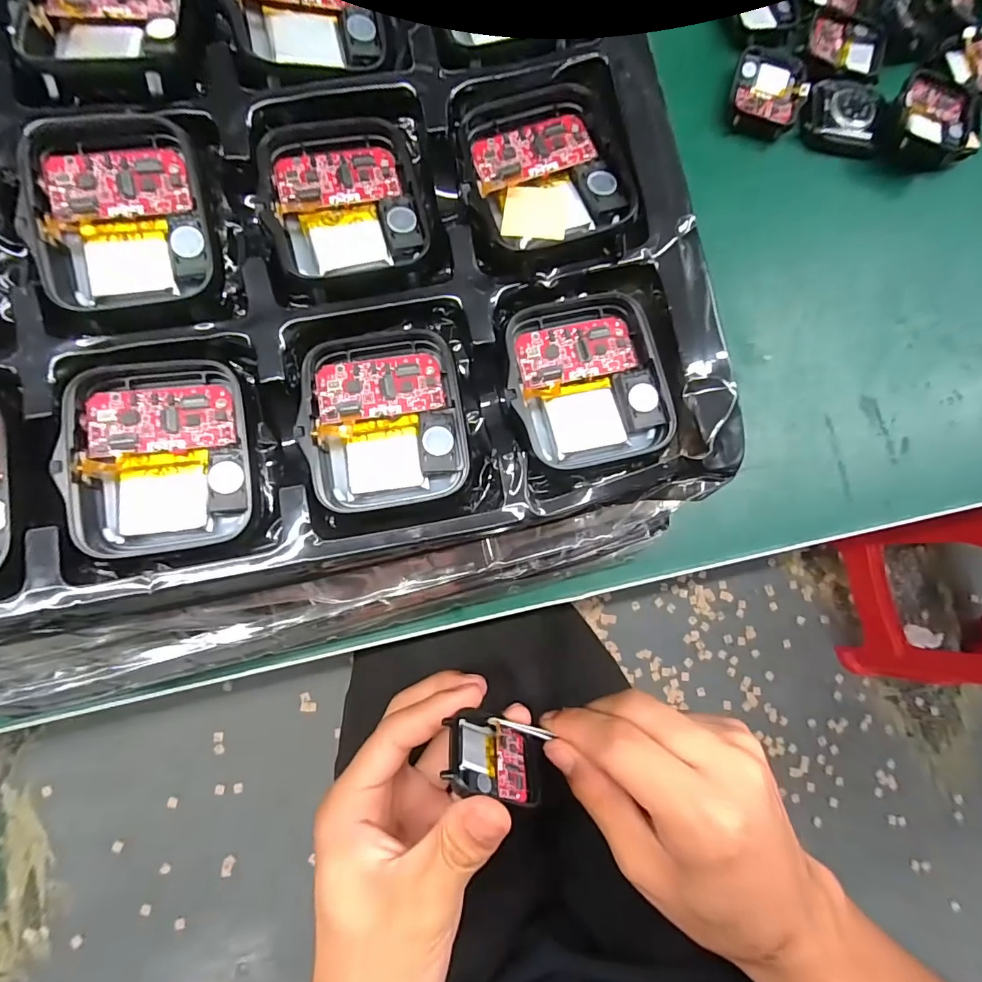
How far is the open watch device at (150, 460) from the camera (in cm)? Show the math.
Opposite edges: (49, 464), (250, 464)
Actual size ≈ 4.5 cm
Size in pixels = 250 − 49 = 201 px
Focal length ≈ 480 px
Distance = focal length × actual size ÷ size in pixels = 480 × 4.5 ÷ 201 = 10.7 cm
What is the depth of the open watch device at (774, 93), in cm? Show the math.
Opposite edges: (769, 48), (769, 141)
Actual size ≈ 4.9 cm
Size in pixels = 141 − 48 = 93 px
Distance = focal length × actual size ÷ size in pixels = 480 × 4.9 ÷ 93 = 25.3 cm
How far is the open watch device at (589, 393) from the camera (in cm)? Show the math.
Opposite edges: (592, 298), (592, 467)
Actual size ≈ 4.2 cm
Size in pixels = 467 − 298 = 169 px
Distance = focal length × actual size ÷ size in pixels = 480 × 4.2 ÷ 169 = 11.9 cm
